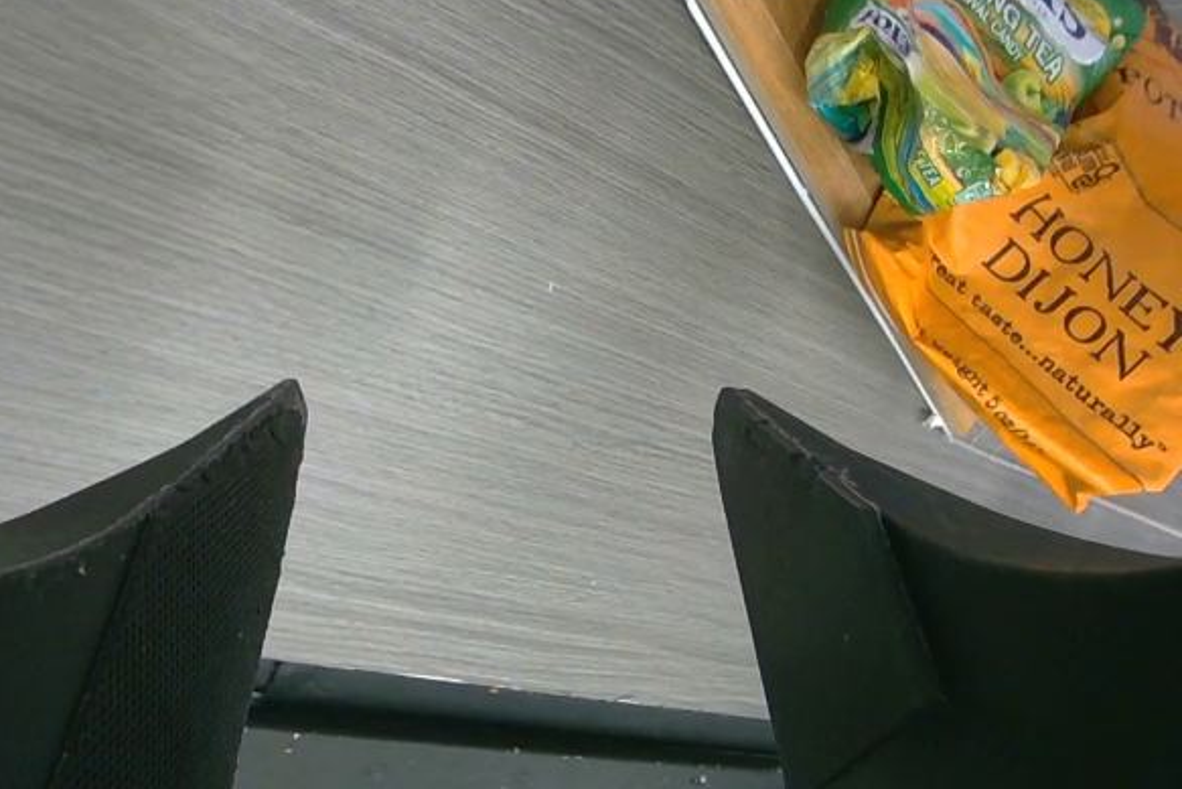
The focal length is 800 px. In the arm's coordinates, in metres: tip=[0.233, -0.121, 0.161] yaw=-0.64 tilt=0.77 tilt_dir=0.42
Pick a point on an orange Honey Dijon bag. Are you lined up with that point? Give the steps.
Orange Honey Dijon bag: at (1041, 293)
Spot straight below the gripper: (339, 272)
Error right in the picture ≈ 0.293 m
Error up in the picture ≈ -0.020 m
Picture right, in the arm's axes = (cos(yaw), sin(yaw)) = (cos(-0.64), sin(-0.64)) = (0.802, -0.597)
Picture up, in the arm's axes = (-sin(yaw), cos(yaw)) = (0.597, 0.802)
Move = error right × picture right + error up × picture up = 0.293 × (0.802, -0.597) + (-0.020) × (0.597, 0.802) = (0.223, -0.191) m
Goal = tip + move = (0.233, -0.121) + (0.223, -0.191) = (0.456, -0.312) m
Distance to move = √(0.223² + (-0.191)²) = 0.294 m
Lined up (within 0.02 m)? 0.294 ≥ 0.02, so no
